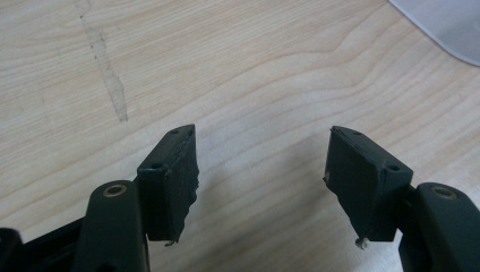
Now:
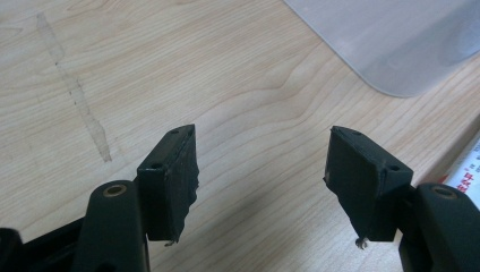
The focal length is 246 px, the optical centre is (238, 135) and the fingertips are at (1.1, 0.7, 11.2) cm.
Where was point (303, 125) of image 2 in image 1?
[361, 95]
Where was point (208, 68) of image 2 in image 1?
[248, 27]
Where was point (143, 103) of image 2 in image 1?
[169, 61]
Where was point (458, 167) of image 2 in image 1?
out of view
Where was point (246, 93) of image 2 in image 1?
[290, 55]
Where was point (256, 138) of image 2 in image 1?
[300, 107]
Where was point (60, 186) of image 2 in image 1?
[68, 144]
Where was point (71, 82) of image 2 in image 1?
[95, 35]
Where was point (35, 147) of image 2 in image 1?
[48, 101]
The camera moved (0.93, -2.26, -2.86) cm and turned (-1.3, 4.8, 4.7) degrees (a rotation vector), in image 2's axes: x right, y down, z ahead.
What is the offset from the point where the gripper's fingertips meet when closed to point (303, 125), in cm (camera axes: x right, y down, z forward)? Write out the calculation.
Match in image 1: (361, 95)
Lens distortion: small
Corrected for the turn = (361, 95) rotated by (1.3, -4.8, -4.7) degrees = (333, 82)
Disparity in y = 82 − 125 = -43 px
Pixels from centre = 82 − 135 = -53 px
Depth = (focal length × move down − pixels from centre × move ahead) / disparity = (246 × (-2.26) − (-53) × (-2.86)) / (-43) = (-555.96 − 151.58) / (-43) = -707.54 / (-43) = 16.5 cm
Right of the camera = (x − centre x) × depth / focal length = (303 − 238) × 16.5 / 246 = 4.4 cm
Down from the camera = (y − centre y) × depth / focal length = (125 − 135) × 16.5 / 246 = -0.7 cm
Offset = (right, down, depth) − fingertips = (4.4, -0.7, 16.5) − (1.1, 0.7, 11.2) = (3.3, -1.4, 5.3) cm
Between the fingers? no
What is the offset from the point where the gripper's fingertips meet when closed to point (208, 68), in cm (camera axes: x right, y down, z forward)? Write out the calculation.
Match in image 1: (248, 27)
Lens distortion: small
Corrected for the turn = (248, 27) rotated by (1.3, -4.8, -4.7) degrees = (218, 20)
Disparity in y = 20 − 68 = -48 px
Pixels from centre = 20 − 135 = -115 px
Depth = (focal length × move down − pixels from centre × move ahead) / disparity = (246 × (-2.26) − (-115) × (-2.86)) / (-48) = (-555.96 − 328.9) / (-48) = -884.86 / (-48) = 18.4 cm
Right of the camera = (x − centre x) × depth / focal length = (208 − 238) × 18.4 / 246 = -2.2 cm
Down from the camera = (y − centre y) × depth / focal length = (68 − 135) × 18.4 / 246 = -5.0 cm
Offset = (right, down, depth) − fingertips = (-2.2, -5.0, 18.4) − (1.1, 0.7, 11.2) = (-3.3, -5.7, 7.2) cm
Between the fingers? no
